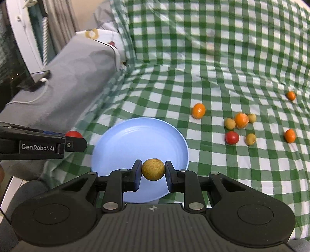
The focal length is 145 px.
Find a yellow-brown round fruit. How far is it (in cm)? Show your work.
Pixel: (152, 169)
Edges: (153, 158), (153, 181)
Size in the image = 181 - 158 = 23 px
Real size ≈ 2.1 cm
Depth = focal length * real size / size in the image = 145 * 2.1 / 23 = 13.2 cm
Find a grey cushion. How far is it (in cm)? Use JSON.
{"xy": [73, 77], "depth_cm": 34.5}
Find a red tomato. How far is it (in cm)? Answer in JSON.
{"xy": [232, 137], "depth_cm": 28.8}
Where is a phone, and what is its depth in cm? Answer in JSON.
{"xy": [34, 78], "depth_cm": 27.8}
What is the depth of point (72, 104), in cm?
35.3
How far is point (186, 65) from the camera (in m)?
0.528
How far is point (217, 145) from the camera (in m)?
0.300
